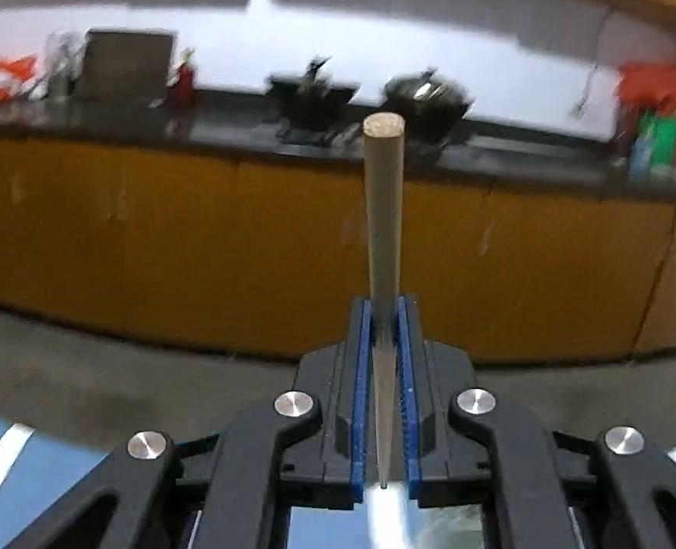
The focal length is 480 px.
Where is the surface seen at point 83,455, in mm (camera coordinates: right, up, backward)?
(-273, -205, -435)

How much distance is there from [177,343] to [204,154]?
0.70 metres

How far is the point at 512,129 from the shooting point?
189.1 cm

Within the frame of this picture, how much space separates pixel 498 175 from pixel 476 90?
64.1cm

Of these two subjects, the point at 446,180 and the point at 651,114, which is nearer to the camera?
the point at 446,180

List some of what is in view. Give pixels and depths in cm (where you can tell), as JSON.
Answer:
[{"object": "wooden chopstick", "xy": [384, 214]}, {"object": "dark counter", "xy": [201, 129], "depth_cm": 146.6}]

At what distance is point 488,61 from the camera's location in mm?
1782

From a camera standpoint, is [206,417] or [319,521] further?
[206,417]

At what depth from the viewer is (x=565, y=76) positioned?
1.80 meters

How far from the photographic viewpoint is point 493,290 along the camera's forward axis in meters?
1.57

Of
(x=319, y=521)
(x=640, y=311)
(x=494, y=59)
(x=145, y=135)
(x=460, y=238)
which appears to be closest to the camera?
(x=319, y=521)

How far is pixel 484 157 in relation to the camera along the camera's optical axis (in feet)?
5.19

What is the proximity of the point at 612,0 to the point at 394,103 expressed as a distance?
1102 millimetres

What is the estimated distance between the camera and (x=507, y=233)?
4.869 feet

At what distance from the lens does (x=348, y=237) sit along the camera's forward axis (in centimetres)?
147.1

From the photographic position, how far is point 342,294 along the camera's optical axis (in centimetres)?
155.6

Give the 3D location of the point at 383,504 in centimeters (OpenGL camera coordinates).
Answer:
(4.0, -24.0, -45.2)

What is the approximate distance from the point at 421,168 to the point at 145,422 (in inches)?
44.92
